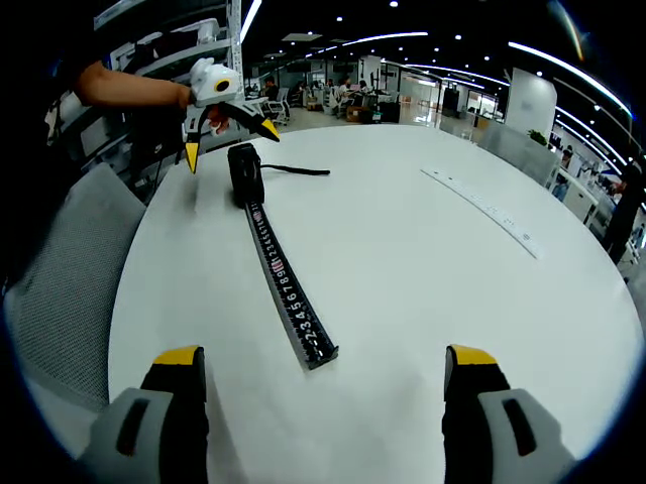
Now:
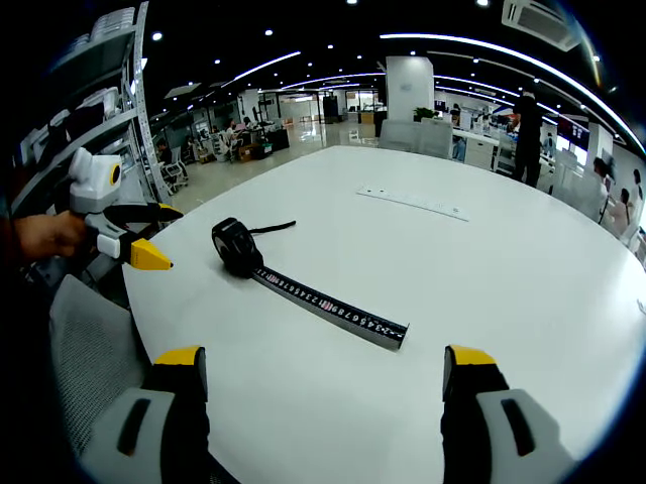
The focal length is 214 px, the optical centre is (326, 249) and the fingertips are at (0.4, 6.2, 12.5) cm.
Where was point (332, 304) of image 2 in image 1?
[283, 267]
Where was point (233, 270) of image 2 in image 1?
[236, 197]
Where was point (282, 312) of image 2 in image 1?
[239, 253]
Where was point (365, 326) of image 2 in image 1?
[294, 314]
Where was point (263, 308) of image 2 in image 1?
[230, 240]
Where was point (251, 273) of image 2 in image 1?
[244, 204]
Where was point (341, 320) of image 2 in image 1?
[277, 291]
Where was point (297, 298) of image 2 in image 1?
[259, 244]
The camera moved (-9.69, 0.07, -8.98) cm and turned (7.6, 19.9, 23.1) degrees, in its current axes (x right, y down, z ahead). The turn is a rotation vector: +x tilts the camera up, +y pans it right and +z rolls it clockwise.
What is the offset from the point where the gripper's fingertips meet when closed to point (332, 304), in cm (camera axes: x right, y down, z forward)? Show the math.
Match in image 1: (283, 267)
Lens distortion: small
Without the rotation = (283, 267) rotated by (-7.6, -19.9, -23.1) degrees = (215, 335)
Disparity in x = 215 - 332 = -117 px
Pixels from centre = 215 - 326 = -111 px
Depth = (focal length * move right - pixels from centre * move ahead) / disparity = (214 * (-9.69) - (-111) * (-8.98)) / (-117) = (-2073.66 - 996.78) / (-117) = -3070.44 / (-117) = 26.2 cm
Right of the camera = (x - centre x) * depth / focal length = (332 - 326) * 26.2 / 214 = 0.7 cm
Down from the camera = (y - centre y) * depth / focal length = (304 - 249) * 26.2 / 214 = 6.7 cm
Offset = (right, down, depth) - fingertips = (0.7, 6.7, 26.2) - (0.4, 6.2, 12.5) = (0.3, 0.5, 13.7) cm
Would closing now pinch that exact spot? no
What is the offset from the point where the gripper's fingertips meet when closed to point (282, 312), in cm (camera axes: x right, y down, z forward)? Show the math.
Match in image 1: (239, 253)
Lens distortion: small
Without the rotation = (239, 253) rotated by (-7.6, -19.9, -23.1) degrees = (150, 346)
Disparity in x = 150 - 282 = -132 px
Pixels from centre = 150 - 326 = -176 px
Depth = (focal length * move right - pixels from centre * move ahead) / disparity = (214 * (-9.69) - (-176) * (-8.98)) / (-132) = (-2073.66 - 1580.48) / (-132) = -3654.14 / (-132) = 27.7 cm
Right of the camera ~ -6.1 cm
Down from the camera ~ 8.5 cm
Offset = (right, down, depth) - fingertips = (-6.1, 8.5, 27.7) - (0.4, 6.2, 12.5) = (-6.5, 2.3, 15.2) cm
Would closing now pinch that exact spot? no
